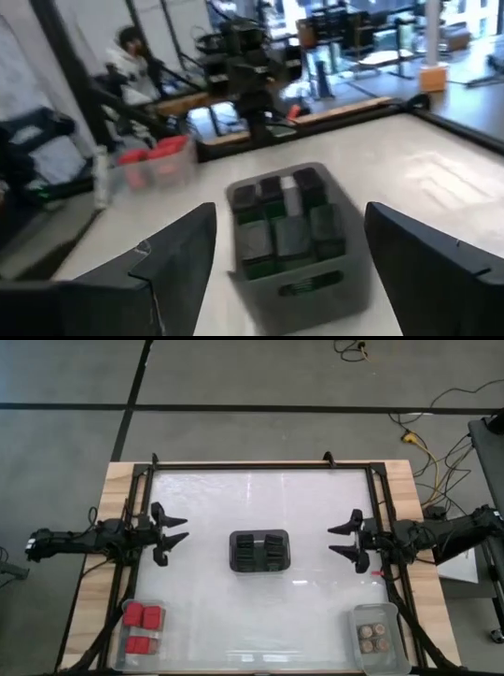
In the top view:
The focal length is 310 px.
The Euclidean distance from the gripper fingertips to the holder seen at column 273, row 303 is 7.3 inches.
